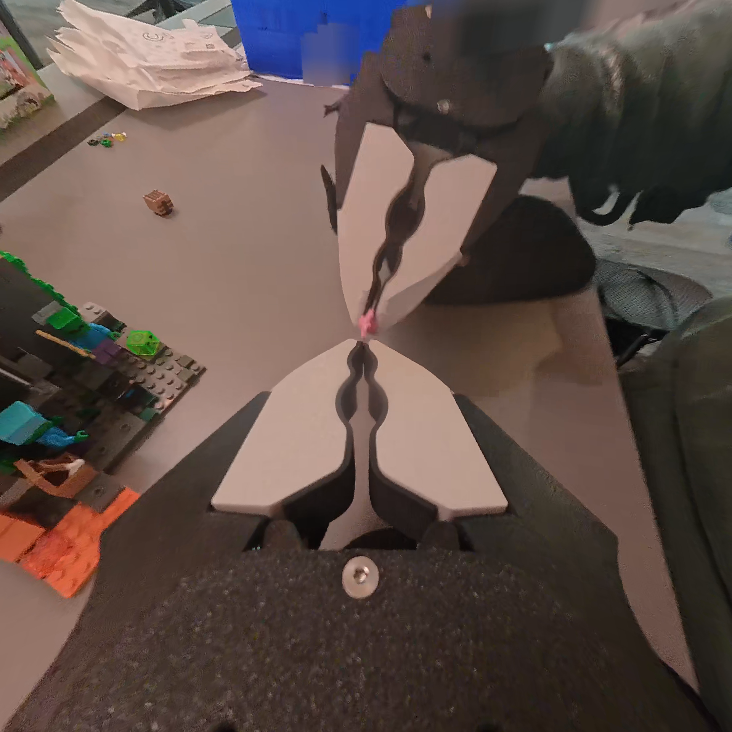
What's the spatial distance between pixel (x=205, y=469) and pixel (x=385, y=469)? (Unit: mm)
Estimated: 41mm.

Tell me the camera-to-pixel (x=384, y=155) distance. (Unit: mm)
140mm, roughly.

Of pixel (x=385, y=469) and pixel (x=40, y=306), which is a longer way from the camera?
Pixel (x=40, y=306).

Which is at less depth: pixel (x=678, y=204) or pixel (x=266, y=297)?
Pixel (x=266, y=297) is closer to the camera.

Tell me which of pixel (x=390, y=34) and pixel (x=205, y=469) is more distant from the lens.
pixel (x=390, y=34)

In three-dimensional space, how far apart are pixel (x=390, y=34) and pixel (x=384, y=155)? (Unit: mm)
I get 50mm.

